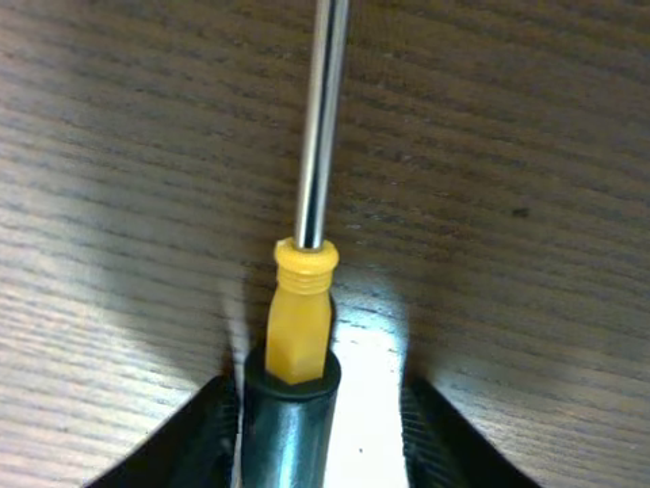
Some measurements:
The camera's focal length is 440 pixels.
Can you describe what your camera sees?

A screwdriver with a yellow and black handle and a shiny metal shaft lies on a dark wood-grain surface, with dark gripper tips at the bottom edge.

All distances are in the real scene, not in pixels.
I'd like to know the distance between pixel 325,45 and pixel 57,94.

0.045 m

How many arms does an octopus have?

Eight

Estimate the camera's range to pixel 637,54.

0.066 m

In this picture, how far from the camera is the screwdriver seen at 298,319?

0.073 m

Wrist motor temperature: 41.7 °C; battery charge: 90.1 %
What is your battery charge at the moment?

90.1 %

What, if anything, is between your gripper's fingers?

The black part of a tool's handle is between them, though I can't tell if they are gripping it.

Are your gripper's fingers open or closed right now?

They are open, with a gap between them.

Length of the straight line joining pixel 637,54 and the screwdriver seen at 298,319?

0.067 m

